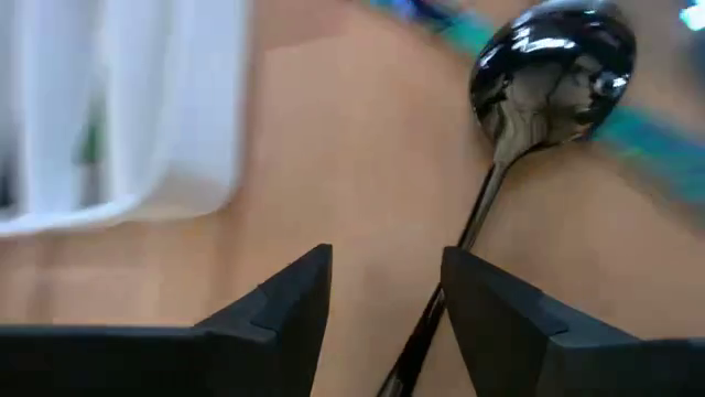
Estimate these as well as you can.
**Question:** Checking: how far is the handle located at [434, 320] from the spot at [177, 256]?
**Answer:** around 0.115 m

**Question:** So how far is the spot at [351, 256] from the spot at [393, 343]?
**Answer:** around 0.033 m

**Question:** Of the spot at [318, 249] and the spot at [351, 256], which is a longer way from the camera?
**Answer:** the spot at [351, 256]

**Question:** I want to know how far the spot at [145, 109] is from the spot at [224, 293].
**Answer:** around 0.096 m

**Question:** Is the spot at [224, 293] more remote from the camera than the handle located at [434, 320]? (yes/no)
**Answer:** yes

